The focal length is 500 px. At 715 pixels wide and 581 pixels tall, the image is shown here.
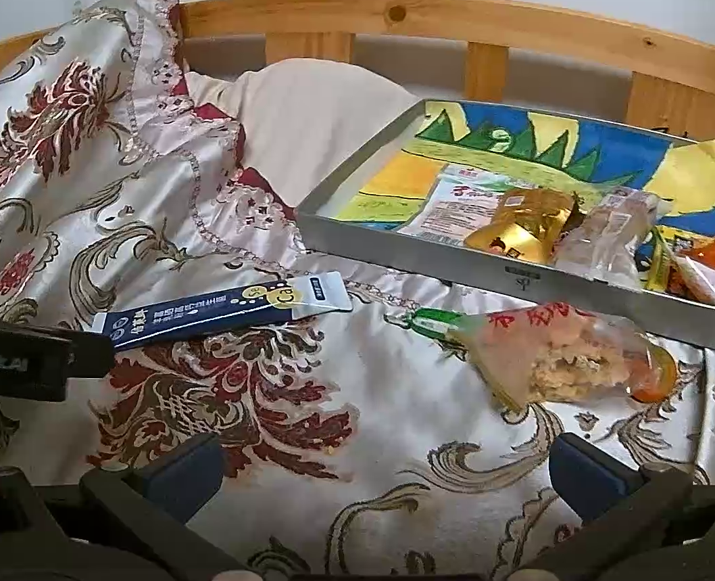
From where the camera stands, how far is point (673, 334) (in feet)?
0.889

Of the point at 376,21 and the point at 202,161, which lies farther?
the point at 376,21

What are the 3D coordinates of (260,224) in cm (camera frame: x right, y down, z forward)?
(-8.4, -5.7, 43.1)

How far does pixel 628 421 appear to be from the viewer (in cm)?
22.8

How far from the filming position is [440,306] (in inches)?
13.24

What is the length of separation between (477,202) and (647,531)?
36.2cm

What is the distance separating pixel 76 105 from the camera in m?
0.392

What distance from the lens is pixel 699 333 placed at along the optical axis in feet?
0.847

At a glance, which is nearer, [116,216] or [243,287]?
[243,287]

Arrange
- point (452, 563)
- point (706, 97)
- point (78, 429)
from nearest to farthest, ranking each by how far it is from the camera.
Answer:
point (452, 563) → point (78, 429) → point (706, 97)

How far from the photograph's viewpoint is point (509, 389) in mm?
241

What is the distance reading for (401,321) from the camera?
0.320 meters

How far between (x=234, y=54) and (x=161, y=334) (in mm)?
485

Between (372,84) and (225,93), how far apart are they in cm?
16.9

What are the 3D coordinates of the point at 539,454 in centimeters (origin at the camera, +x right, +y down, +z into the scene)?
(8.4, 7.5, 21.4)

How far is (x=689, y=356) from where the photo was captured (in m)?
0.265

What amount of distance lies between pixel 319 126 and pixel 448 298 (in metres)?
0.267

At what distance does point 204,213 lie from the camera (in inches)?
17.10

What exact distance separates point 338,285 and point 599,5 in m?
0.468

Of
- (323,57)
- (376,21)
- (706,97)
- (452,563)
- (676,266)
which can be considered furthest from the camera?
(323,57)

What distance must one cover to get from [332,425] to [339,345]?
0.058m

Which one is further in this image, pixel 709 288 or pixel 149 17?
pixel 149 17

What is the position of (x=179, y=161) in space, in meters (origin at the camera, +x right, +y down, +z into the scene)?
(-0.155, -0.112, 0.411)
